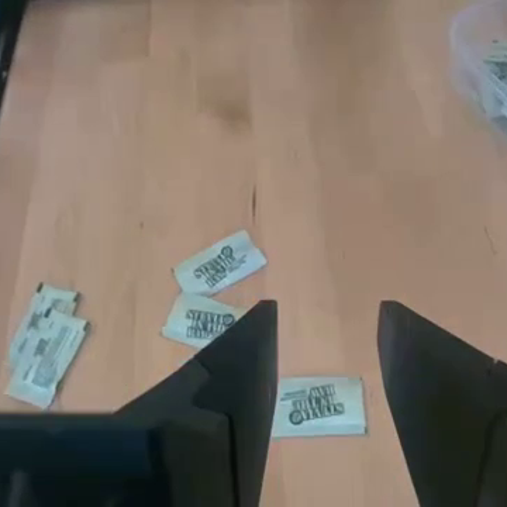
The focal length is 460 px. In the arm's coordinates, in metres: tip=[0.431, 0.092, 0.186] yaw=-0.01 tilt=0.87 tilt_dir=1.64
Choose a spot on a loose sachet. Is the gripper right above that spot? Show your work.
Loose sachet: at (320, 409)
Spot straight below the gripper: (323, 437)
Error right in the image ≈ -0.002 m
Error up in the image ≈ 0.016 m
Image right, in the arm's axes = (cos(yaw), sin(yaw)) = (cos(-0.01), sin(-0.01)) = (1.000, -0.010)
Image up, in the arm's axes = (-sin(yaw), cos(yaw)) = (0.010, 1.000)
Move = error right · image right + error up · image up = -0.002 · (1.000, -0.010) + 0.016 · (0.010, 1.000) = (-0.002, 0.016) m
Goal = tip + move = (0.431, 0.092) + (-0.002, 0.016) = (0.429, 0.108) m
Distance to move = √((-0.002)² + 0.016²) = 0.016 m
Lined up (within 0.02 m)? 0.016 < 0.02, so yes
